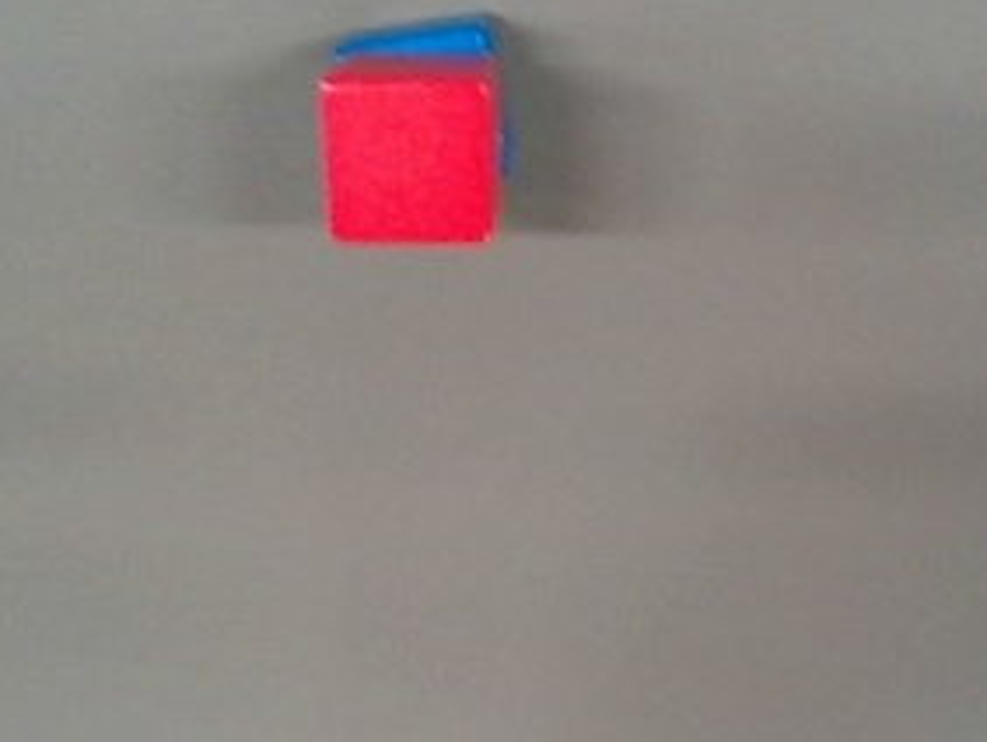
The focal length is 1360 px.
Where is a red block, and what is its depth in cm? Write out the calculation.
Location: (418, 155)
Edges: (411, 61), (411, 239)
Size in the image = 239 - 61 = 178 px
Actual size ~ 5.2 cm
Distance = focal length * actual size / size in the image = 1360 * 5.2 / 178 = 39.7 cm
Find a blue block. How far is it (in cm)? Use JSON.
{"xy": [425, 40], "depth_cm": 44.0}
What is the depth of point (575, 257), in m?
0.507
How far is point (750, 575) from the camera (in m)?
0.563
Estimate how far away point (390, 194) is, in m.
0.404
